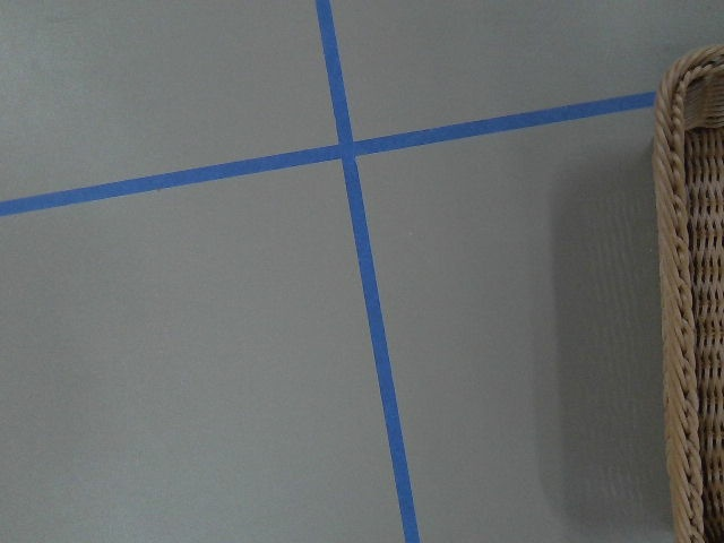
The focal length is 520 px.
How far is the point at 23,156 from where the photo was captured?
36.4 centimetres

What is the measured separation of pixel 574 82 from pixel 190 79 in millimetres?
263

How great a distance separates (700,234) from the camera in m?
0.345

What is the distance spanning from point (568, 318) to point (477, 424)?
0.096 m

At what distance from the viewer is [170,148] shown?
36.3cm

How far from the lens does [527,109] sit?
360 millimetres

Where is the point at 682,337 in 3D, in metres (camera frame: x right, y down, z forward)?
(0.179, 0.036, 0.293)

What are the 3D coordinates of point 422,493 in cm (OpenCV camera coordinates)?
(4.2, 15.3, 36.5)

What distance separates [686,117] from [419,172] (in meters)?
0.171

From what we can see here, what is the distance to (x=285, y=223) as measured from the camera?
36.3 centimetres

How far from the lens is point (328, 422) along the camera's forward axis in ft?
1.196

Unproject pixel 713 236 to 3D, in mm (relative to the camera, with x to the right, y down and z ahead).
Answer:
(232, -24, 345)

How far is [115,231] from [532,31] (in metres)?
0.318

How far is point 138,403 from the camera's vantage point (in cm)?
36.6

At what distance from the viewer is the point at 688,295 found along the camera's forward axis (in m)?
0.293

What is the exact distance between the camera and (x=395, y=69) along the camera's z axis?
36.0cm

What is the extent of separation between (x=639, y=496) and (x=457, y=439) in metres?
0.132

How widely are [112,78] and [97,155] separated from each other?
0.178 feet
